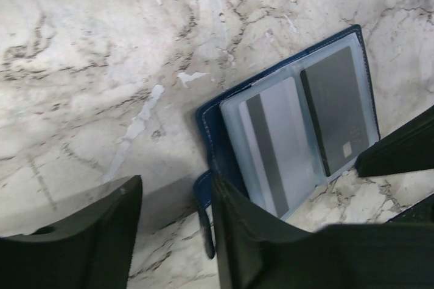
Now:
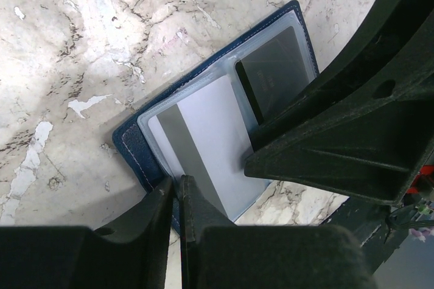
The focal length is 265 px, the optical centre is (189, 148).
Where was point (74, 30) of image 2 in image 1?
[192, 19]
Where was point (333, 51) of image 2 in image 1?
[395, 70]
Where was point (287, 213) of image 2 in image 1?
[335, 213]
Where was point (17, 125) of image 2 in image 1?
[141, 83]
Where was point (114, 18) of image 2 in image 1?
[221, 14]
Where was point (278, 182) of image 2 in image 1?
[330, 181]
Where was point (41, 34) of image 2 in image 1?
[170, 19]
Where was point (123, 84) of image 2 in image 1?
[219, 66]
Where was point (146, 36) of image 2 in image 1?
[241, 31]
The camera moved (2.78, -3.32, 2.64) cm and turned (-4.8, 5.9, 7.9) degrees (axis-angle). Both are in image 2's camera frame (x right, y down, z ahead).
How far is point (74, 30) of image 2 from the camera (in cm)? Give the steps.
Match in image 1: (192, 19)
Lens distortion: small
With the camera's turn undone = (192, 19) rotated by (4.8, -5.9, -7.9) degrees = (144, -8)
Shift in x = 144 - 74 = 70 px
Pixels from centre = 144 - 189 = -45 px
Depth = (focal length * move right - pixels from centre * move ahead) / shift = (265 * 2.78 - (-45) * 2.64) / 70 = (736.7 - (-118.8)) / 70 = 855.5 / 70 = 12.2 cm
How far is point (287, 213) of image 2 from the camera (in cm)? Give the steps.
Match in image 1: (335, 213)
Lens distortion: small
With the camera's turn undone = (335, 213) rotated by (4.8, -5.9, -7.9) degrees = (305, 170)
Shift in y = 170 - 213 = -43 px
Pixels from centre = 170 - 148 = 22 px
Depth = (focal length * move down - pixels from centre * move ahead) / shift = (265 * (-3.32) - 22 * 2.64) / (-43) = (-879.8 - 58.08) / (-43) = -937.88 / (-43) = 21.8 cm
